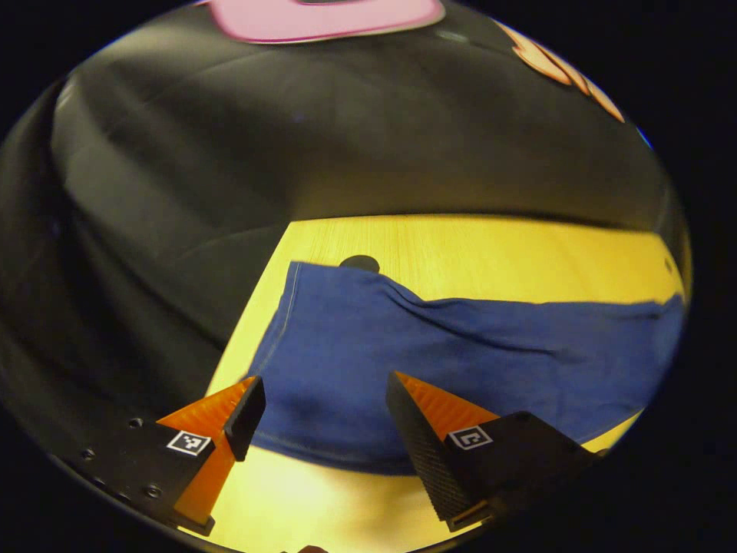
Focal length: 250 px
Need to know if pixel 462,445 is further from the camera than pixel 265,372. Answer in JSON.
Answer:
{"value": false}
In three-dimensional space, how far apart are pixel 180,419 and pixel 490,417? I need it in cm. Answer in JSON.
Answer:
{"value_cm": 13.5}
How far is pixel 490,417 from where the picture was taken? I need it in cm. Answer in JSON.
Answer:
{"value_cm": 8.2}
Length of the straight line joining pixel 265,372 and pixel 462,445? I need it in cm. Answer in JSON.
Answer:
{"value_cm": 21.4}
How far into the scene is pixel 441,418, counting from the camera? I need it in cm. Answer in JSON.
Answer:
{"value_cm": 8.7}
